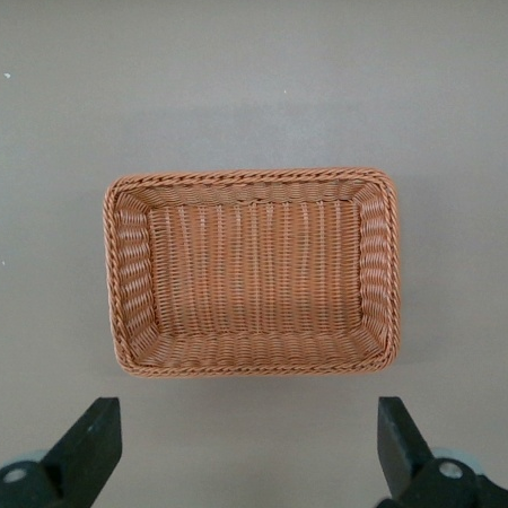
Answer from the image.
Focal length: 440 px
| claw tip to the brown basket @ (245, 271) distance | 0.408 m |
